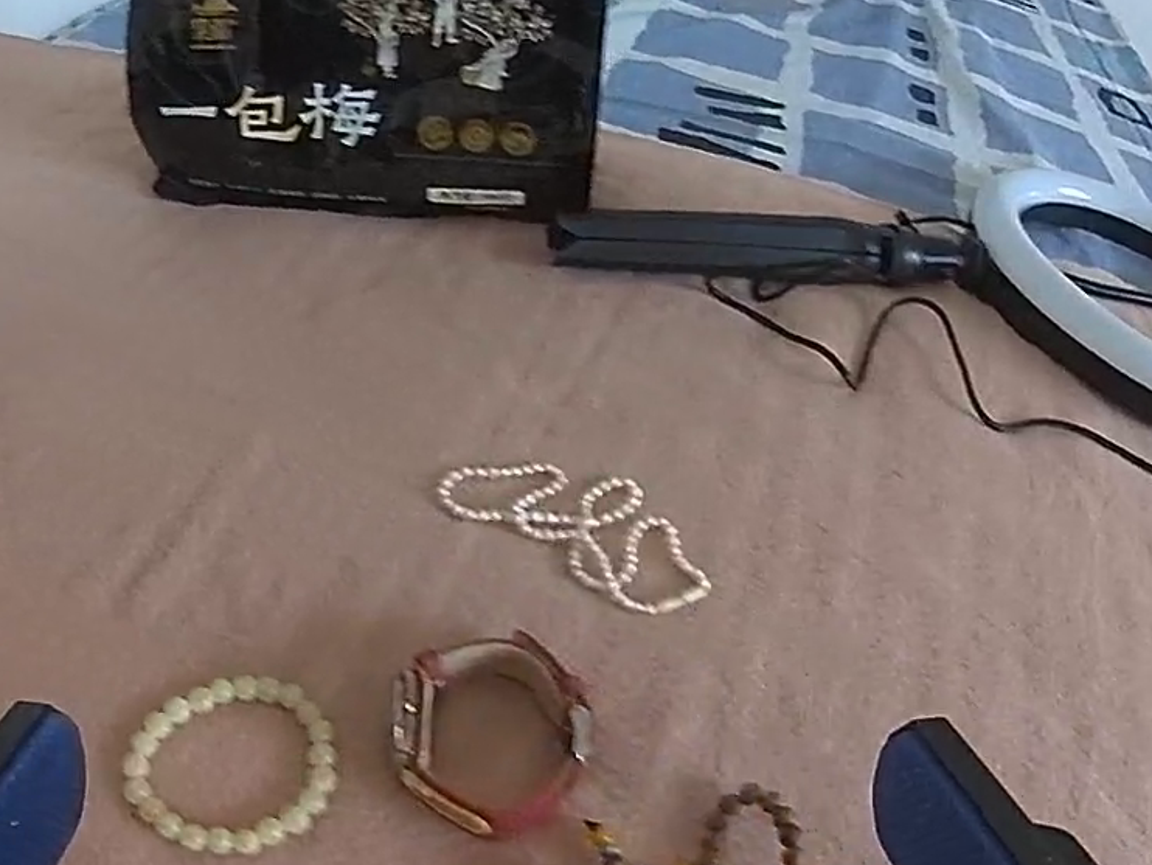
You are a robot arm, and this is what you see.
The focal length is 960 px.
If a lidar swept both from the same distance, which of the black snack bag at pixel (328, 58) or the red-strapped wristwatch would it hit with fewer beams? Answer: the red-strapped wristwatch
If you resized a life-size image of the red-strapped wristwatch to match the actual dimensions of the black snack bag at pixel (328, 58), would you be enlarging it? Answer: yes
